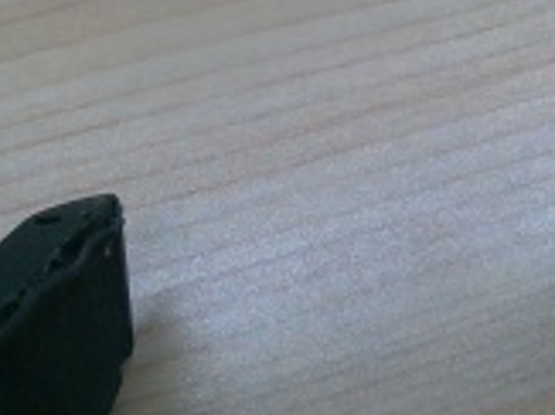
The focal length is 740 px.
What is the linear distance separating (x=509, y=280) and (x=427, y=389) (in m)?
0.020

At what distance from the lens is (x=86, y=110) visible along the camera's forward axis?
0.408 feet

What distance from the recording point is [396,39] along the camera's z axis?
12.8cm

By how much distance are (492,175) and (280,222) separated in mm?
34

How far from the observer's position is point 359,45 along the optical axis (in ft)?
0.417

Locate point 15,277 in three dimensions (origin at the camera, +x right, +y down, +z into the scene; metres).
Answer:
(-0.025, 0.007, 0.073)

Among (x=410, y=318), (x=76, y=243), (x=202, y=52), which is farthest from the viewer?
(x=202, y=52)

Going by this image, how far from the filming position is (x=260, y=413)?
9.9cm

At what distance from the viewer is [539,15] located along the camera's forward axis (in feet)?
0.420

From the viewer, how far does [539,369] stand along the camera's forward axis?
0.099 metres

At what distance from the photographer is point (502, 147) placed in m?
0.116

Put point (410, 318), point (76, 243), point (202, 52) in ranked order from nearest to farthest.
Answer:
point (76, 243)
point (410, 318)
point (202, 52)

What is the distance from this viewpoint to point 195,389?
3.99 inches

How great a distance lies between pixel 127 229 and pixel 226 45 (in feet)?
0.124

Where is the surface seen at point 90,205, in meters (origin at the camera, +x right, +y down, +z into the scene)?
(-0.022, 0.000, 0.088)

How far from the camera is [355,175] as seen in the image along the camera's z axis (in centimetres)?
11.5

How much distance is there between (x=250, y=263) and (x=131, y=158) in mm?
27

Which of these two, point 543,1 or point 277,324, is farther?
point 543,1

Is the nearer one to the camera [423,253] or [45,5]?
[423,253]

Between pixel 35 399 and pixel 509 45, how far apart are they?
0.095 m

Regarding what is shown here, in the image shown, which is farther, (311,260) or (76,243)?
(311,260)

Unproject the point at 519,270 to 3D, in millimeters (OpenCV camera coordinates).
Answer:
(35, 9, 106)

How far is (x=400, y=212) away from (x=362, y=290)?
14mm
